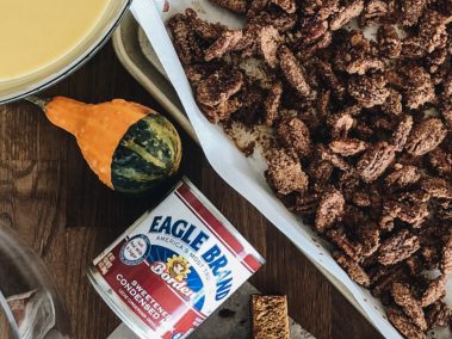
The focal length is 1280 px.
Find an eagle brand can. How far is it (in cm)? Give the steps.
Location: (173, 267)
Opposite edges: (117, 314), (227, 221)
Span in the image = √((227 - 117)² + (314 - 221)²) = 144 px
Physical span ≈ 8.7 cm
Distance from the camera = focal length · physical span / span in the image = 1280 · 8.7 / 144 = 77.3 cm
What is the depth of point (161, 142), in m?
0.777
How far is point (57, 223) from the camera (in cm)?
82.4
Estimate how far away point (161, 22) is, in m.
0.783
